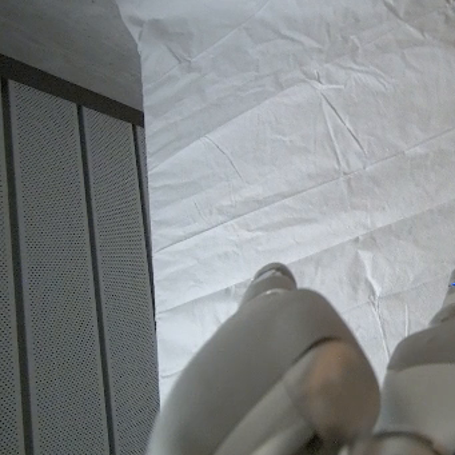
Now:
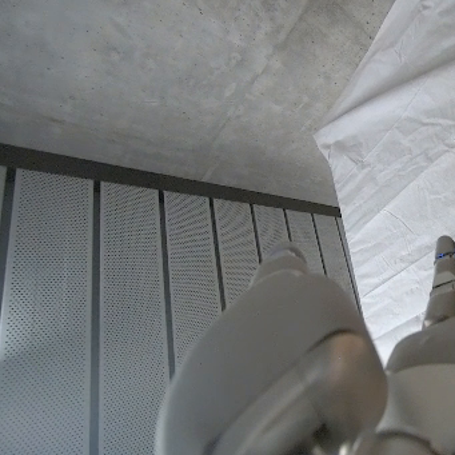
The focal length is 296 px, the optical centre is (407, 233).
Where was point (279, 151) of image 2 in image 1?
[64, 7]
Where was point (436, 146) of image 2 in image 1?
[292, 70]
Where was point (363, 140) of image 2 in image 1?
[196, 31]
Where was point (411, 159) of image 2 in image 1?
[257, 78]
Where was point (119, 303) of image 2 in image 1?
out of view
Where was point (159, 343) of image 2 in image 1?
out of view
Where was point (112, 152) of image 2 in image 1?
out of view
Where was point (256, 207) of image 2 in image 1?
[16, 85]
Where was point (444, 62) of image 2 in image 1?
out of view
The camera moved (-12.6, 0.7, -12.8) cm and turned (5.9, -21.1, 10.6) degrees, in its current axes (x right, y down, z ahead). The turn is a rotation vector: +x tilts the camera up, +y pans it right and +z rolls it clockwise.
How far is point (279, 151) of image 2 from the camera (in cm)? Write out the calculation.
Match in image 1: (64, 7)
Lens distortion: small, but non-square pixels can throw off triangulation
Depth by eye ≈ 147.7 cm
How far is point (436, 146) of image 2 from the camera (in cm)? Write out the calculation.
Match in image 1: (292, 70)
Lens distortion: small, but non-square pixels can throw off triangulation
Depth by eye ≈ 81.9 cm
